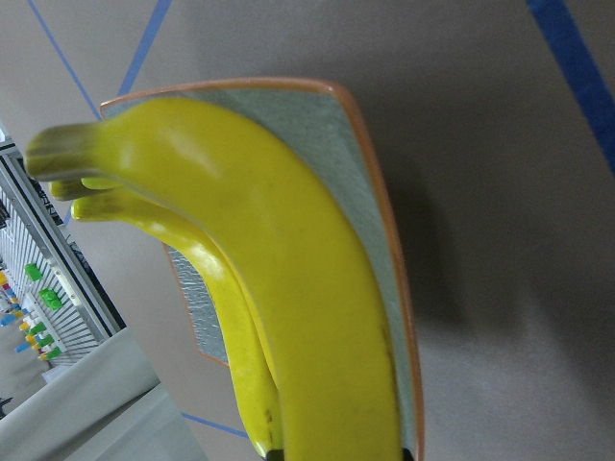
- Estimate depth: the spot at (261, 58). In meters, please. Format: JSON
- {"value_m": 0.253}
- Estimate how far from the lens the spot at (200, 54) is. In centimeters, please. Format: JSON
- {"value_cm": 29.2}
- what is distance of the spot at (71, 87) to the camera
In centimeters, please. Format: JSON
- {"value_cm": 47.7}
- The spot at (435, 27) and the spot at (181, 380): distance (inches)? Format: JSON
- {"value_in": 26.0}
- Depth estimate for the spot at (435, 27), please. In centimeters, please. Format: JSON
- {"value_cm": 17.7}
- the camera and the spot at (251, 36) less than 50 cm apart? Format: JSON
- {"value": true}
